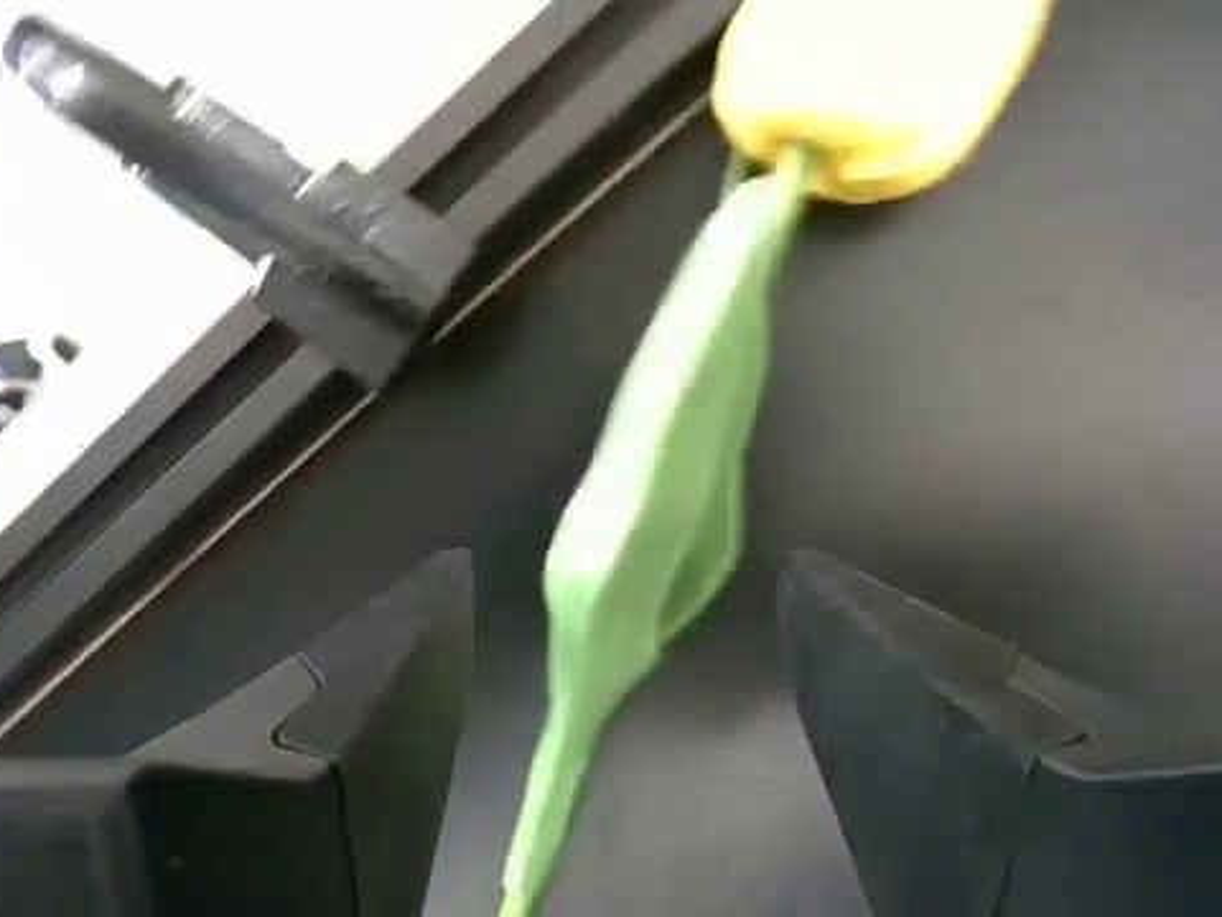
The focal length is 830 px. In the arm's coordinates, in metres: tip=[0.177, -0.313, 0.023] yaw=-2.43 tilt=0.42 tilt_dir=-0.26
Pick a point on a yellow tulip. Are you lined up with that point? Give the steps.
Yellow tulip: at (879, 90)
Spot straight below the gripper: (656, 582)
Error right in the image ≈ 0.029 m
Error up in the image ≈ 0.065 m
Image right, in the arm's axes = (cos(yaw), sin(yaw)) = (cos(-2.43), sin(-2.43)) = (-0.757, -0.653)
Image up, in the arm's axes = (-sin(yaw), cos(yaw)) = (0.653, -0.757)
Move = error right × image right + error up × image up = 0.029 × (-0.757, -0.653) + 0.065 × (0.653, -0.757) = (0.020, -0.068) m
Goal = tip + move = (0.177, -0.313) + (0.020, -0.068) = (0.197, -0.381) m
Distance to move = √(0.020² + (-0.068)²) = 0.071 m
Lined up (within 0.02 m)? 0.071 ≥ 0.02, so no
